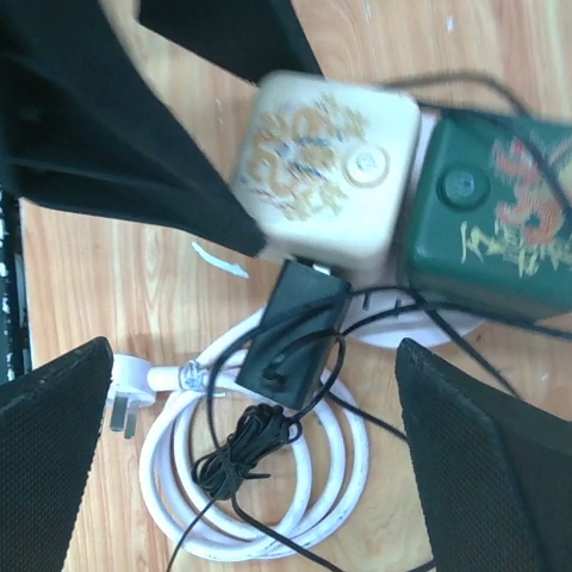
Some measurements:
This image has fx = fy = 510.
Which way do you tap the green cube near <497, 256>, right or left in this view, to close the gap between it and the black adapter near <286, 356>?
Left.

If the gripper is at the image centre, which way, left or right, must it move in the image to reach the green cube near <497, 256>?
Right.

